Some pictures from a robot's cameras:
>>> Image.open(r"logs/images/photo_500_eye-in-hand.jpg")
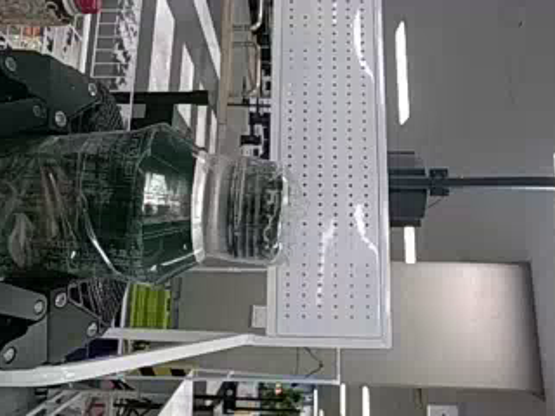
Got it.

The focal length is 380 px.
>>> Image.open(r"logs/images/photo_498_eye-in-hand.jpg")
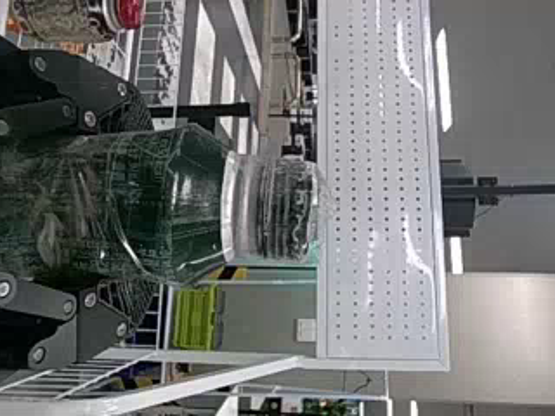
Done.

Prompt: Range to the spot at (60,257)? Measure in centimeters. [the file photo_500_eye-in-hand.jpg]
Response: 11.5 centimeters.

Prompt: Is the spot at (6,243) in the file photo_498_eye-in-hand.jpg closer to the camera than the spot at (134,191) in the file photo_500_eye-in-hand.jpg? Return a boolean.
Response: False

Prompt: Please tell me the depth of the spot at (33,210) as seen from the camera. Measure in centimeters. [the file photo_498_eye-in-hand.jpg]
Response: 12.6 centimeters.

